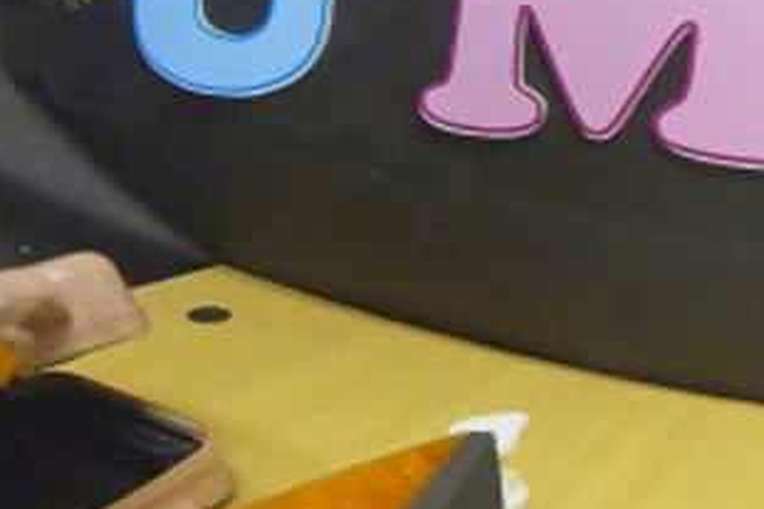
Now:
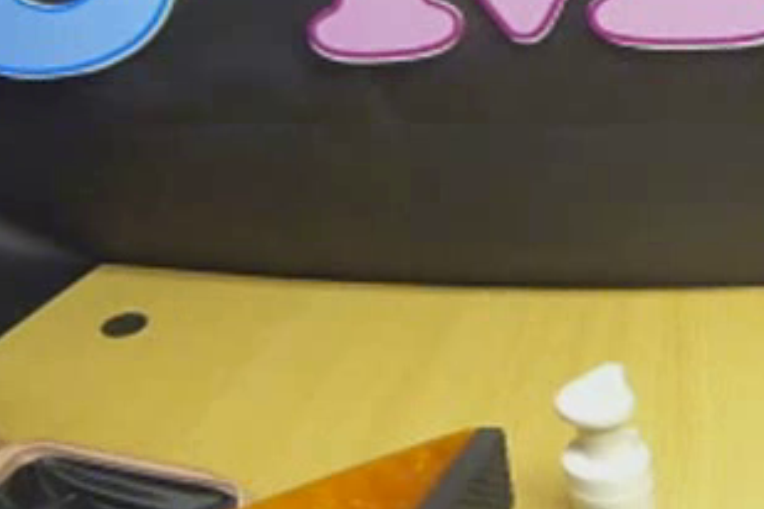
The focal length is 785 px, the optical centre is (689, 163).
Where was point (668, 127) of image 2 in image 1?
[714, 236]
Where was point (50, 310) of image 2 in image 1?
[154, 289]
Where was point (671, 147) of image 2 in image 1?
[715, 256]
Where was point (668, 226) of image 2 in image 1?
[703, 332]
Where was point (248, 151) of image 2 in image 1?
[354, 189]
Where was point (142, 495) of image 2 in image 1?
[141, 424]
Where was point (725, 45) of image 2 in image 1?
out of view
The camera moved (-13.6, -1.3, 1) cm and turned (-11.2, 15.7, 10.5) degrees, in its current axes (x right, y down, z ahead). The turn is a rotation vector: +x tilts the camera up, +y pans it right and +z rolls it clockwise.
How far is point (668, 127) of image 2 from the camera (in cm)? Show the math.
In image 1: (714, 236)
Lens distortion: too large to triangulate
Depth ≈ 61.2 cm
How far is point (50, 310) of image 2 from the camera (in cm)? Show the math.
In image 1: (154, 289)
Lens distortion: too large to triangulate
Depth ≈ 61.1 cm
